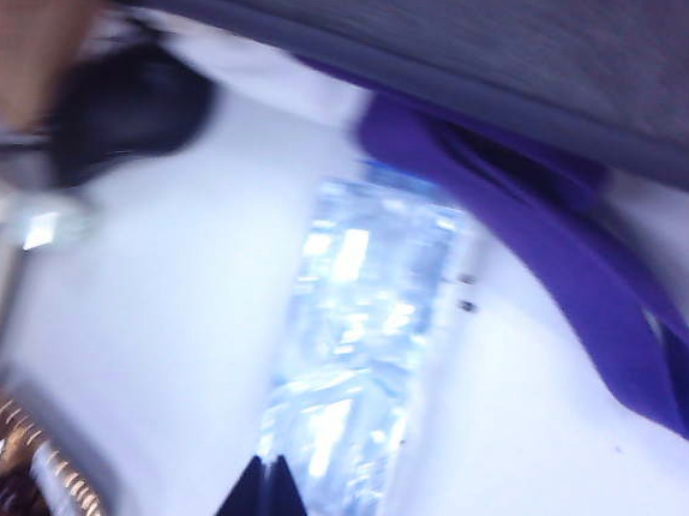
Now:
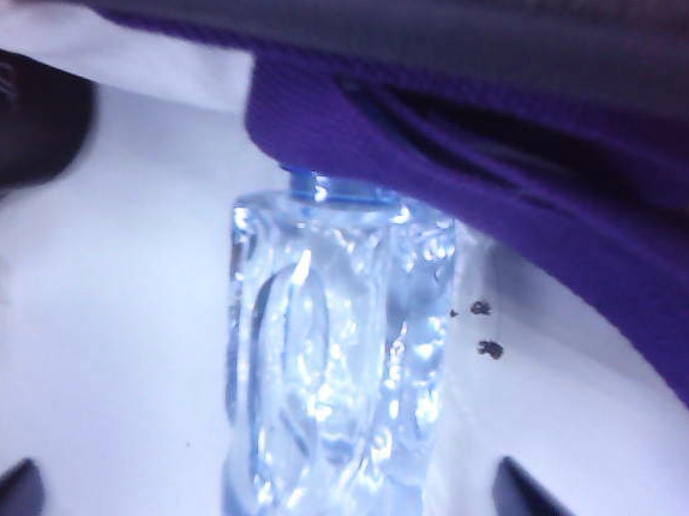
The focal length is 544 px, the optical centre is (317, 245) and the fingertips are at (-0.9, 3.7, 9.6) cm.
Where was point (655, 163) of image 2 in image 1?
[575, 179]
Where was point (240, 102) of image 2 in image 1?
[340, 120]
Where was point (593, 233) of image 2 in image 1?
[540, 218]
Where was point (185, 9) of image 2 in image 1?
[358, 67]
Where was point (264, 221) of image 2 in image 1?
[350, 193]
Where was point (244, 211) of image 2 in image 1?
[333, 185]
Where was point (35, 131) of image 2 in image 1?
[172, 116]
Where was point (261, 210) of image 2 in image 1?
[345, 185]
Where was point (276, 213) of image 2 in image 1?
[359, 190]
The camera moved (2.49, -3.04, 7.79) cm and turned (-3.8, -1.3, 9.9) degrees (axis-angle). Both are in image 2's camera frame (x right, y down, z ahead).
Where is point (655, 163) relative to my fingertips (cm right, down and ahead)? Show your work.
Same point in image 1: (575, 179)
Lens distortion: small
Corrected for the turn = (575, 179) rotated by (3.8, 1.3, -9.9) degrees = (575, 96)
Disparity in x = 575 - 655 = -80 px
Pixels from centre = 575 - 317 = 258 px
Depth = (focal length · move right - pixels from centre · move ahead) / disparity = (544 · 2.49 - 258 · 7.79) / (-80) = (1354.56 - 2009.82) / (-80) = -655.26 / (-80) = 8.2 cm
Right of the camera = (x - centre x) · depth / focal length = (655 - 317) · 8.2 / 544 = 5.1 cm
Down from the camera = (y - centre y) · depth / focal length = (163 - 245) · 8.2 / 544 = -1.2 cm
From the fingertips = (right, down, depth) - fingertips = (5.1, -1.2, 8.2) - (-0.9, 3.7, 9.6) = (6.0, -4.9, -1.4) cm
Between the fingers? no
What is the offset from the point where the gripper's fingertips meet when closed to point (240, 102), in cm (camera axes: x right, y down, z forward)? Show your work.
Same point in image 1: (340, 120)
Lens distortion: small
Corrected for the turn = (340, 120) rotated by (3.8, 1.3, -9.9) degrees = (327, 78)
Disparity in x = 327 - 240 = 87 px
Pixels from centre = 327 - 317 = 10 px
Depth = (focal length · move right - pixels from centre · move ahead) / disparity = (544 · 2.49 - 10 · 7.79) / 87 = (1354.56 - 77.9) / 87 = 1276.66 / 87 = 14.7 cm
Right of the camera = (x - centre x) · depth / focal length = (240 - 317) · 14.7 / 544 = -2.1 cm
Down from the camera = (y - centre y) · depth / focal length = (102 - 245) · 14.7 / 544 = -3.9 cm
From the fingertips = (right, down, depth) - fingertips = (-2.1, -3.9, 14.7) - (-0.9, 3.7, 9.6) = (-1.2, -7.6, 5.1) cm
Between the fingers? no
